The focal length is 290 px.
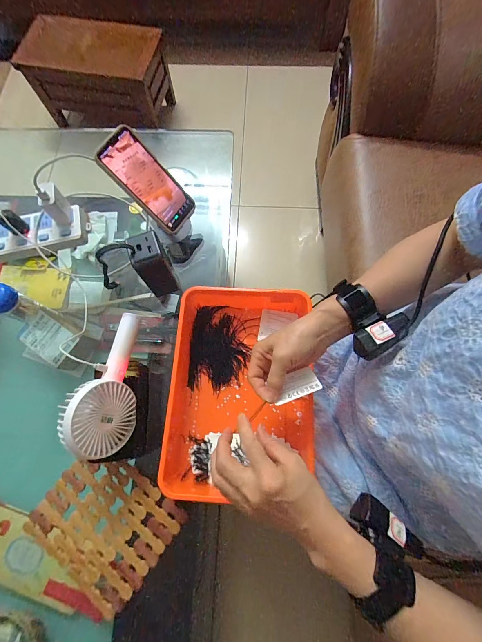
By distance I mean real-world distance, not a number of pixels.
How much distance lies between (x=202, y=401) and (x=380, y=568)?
0.309 m

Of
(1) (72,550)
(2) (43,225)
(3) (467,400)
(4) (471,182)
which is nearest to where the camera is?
(3) (467,400)

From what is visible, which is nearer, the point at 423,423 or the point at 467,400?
the point at 467,400

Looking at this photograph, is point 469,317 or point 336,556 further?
point 336,556

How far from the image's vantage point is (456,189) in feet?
2.265

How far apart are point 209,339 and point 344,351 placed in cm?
23.2

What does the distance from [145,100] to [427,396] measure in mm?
1689

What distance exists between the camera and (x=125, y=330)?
0.442m

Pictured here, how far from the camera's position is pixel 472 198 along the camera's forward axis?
0.300 m

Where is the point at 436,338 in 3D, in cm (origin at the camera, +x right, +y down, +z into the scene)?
(18.5, 1.6, 27.4)

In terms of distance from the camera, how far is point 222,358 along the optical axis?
50.7cm

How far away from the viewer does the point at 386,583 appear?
262 mm

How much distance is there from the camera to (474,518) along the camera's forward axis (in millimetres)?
229

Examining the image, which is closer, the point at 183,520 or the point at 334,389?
the point at 183,520

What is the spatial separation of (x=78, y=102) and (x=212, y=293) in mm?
1482

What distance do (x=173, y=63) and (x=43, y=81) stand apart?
1.963 feet

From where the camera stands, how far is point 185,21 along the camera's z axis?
47.18 inches

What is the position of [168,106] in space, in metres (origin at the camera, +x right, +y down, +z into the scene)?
(-0.367, -1.089, 1.469)

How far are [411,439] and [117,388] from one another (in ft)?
1.209

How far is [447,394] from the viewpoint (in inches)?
9.99

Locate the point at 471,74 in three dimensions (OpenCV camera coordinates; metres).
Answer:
(0.507, -0.545, 0.639)

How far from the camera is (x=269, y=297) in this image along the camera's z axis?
48.8 cm

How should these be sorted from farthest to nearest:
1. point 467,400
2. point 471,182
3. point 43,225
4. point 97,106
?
point 97,106 → point 471,182 → point 43,225 → point 467,400
